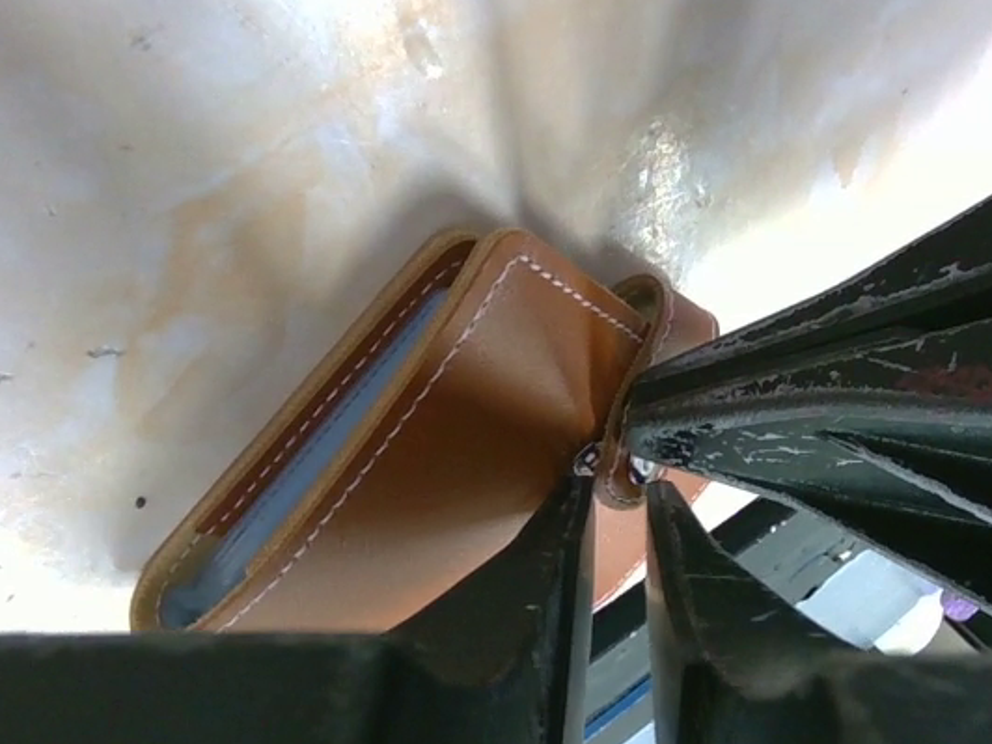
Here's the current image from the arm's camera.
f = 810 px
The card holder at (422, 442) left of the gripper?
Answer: yes
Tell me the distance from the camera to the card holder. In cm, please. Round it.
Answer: roughly 12 centimetres
